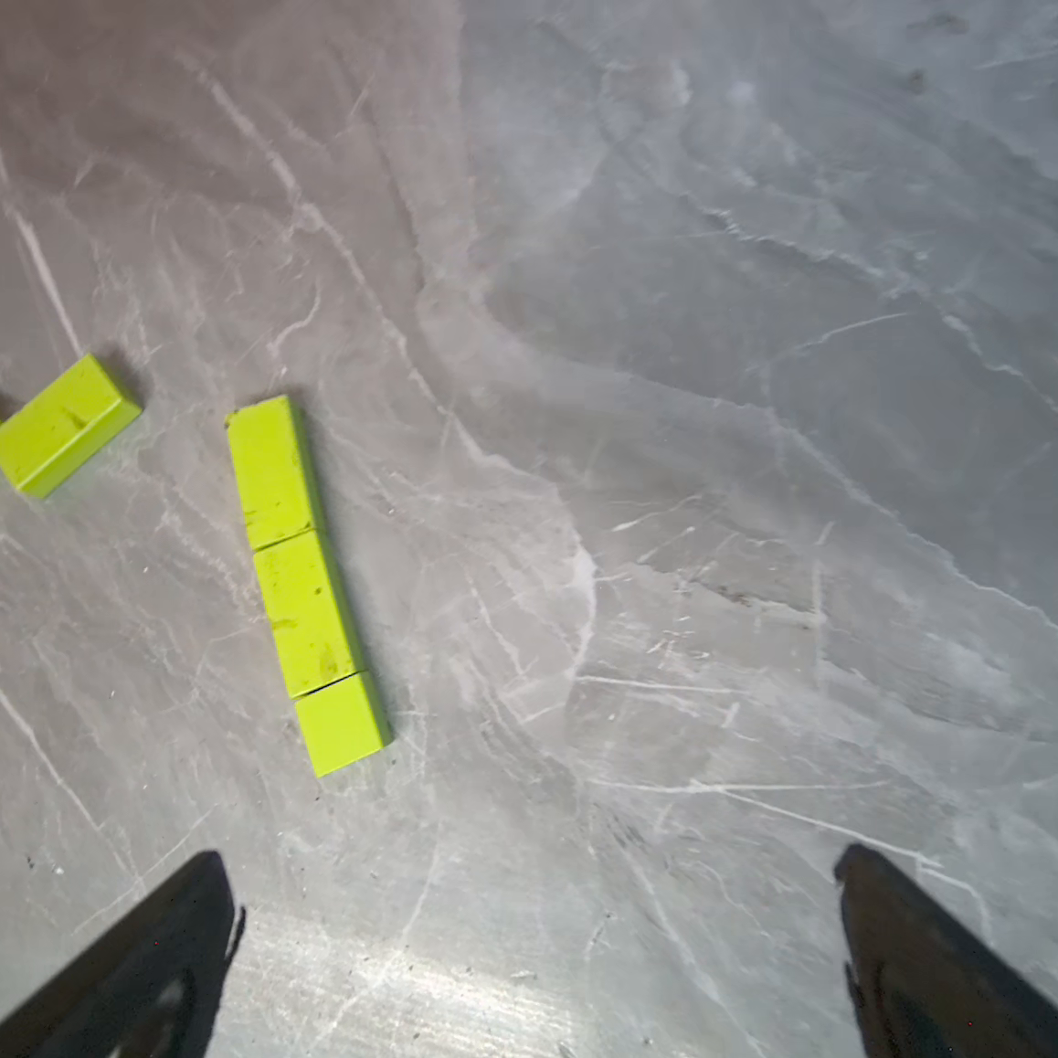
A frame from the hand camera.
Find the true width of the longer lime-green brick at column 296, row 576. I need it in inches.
about 1.3 inches
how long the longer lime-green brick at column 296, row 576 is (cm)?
about 6.0 centimetres
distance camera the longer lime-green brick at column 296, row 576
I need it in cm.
about 26.3 centimetres
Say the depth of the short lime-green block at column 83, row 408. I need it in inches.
about 11.2 inches
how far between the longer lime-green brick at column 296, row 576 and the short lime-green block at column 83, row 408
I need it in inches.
about 5.1 inches
